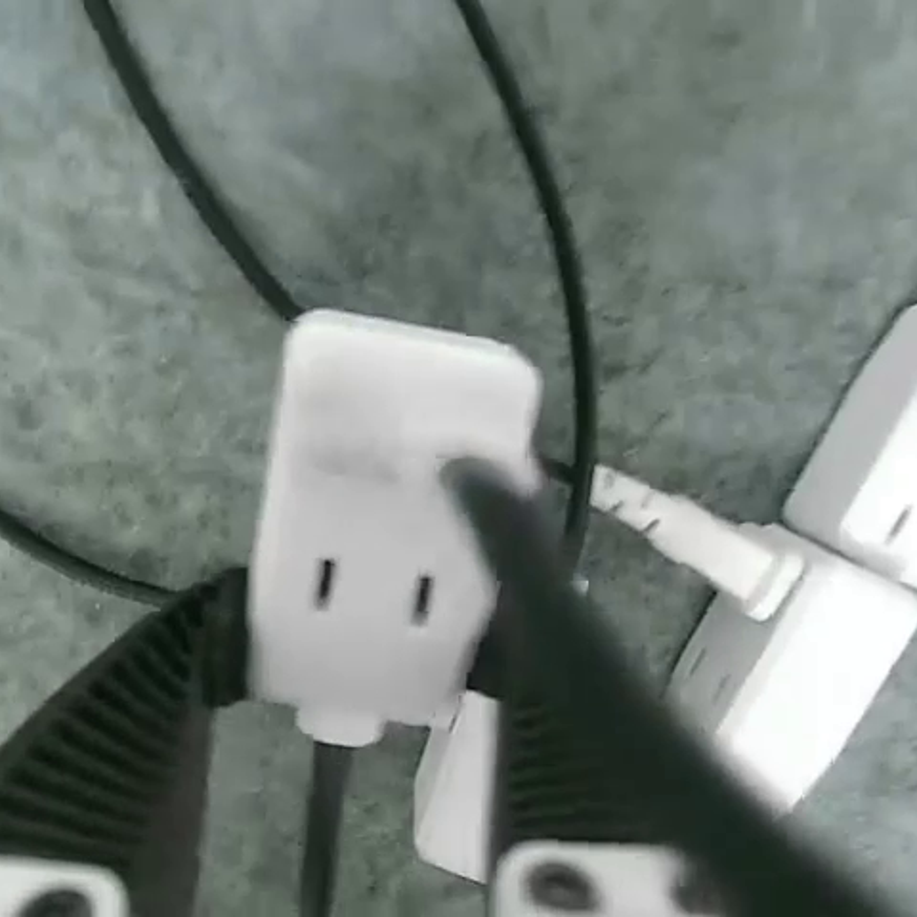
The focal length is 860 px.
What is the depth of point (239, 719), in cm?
18.2
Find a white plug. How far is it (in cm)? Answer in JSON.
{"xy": [872, 497], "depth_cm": 15.5}
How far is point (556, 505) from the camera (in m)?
0.174
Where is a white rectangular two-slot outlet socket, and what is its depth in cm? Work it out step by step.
Pixel: (371, 583)
Edges: (366, 715), (422, 327)
Size in the image = √((422 - 366)² + (715 - 327)²) = 392 px
Actual size ≈ 5.3 cm
Depth = focal length × actual size / size in the image = 860 × 5.3 / 392 = 11.6 cm
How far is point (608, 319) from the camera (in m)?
0.167
